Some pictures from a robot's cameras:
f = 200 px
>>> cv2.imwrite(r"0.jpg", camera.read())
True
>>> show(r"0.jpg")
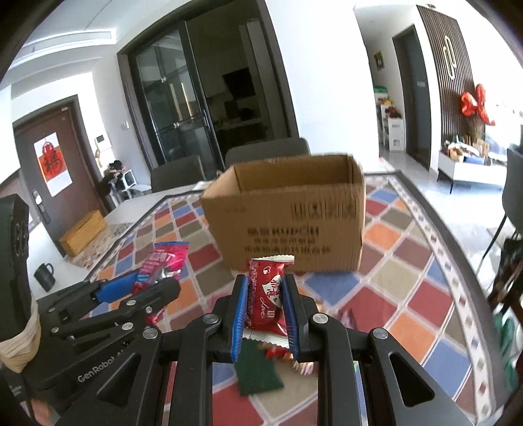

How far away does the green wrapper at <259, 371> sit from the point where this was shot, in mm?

193

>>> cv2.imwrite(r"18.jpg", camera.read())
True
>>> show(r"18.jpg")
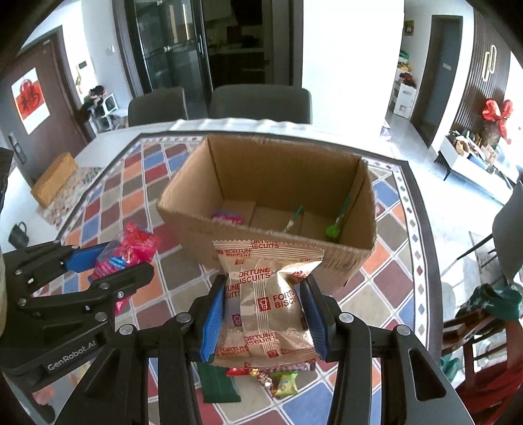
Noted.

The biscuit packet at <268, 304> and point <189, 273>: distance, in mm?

254

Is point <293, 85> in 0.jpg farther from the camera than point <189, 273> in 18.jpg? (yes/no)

yes

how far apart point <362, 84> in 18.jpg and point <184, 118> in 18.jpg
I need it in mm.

1072

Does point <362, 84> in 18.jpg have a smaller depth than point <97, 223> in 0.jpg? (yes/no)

no

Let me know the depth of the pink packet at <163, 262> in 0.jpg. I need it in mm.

148

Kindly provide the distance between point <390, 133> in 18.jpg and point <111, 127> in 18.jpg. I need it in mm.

3245

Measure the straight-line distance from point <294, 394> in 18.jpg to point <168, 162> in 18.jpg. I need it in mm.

593

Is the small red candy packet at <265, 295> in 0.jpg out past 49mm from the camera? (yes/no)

yes

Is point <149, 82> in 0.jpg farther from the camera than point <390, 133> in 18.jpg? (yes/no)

no

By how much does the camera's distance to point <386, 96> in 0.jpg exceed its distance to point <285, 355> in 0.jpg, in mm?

2517

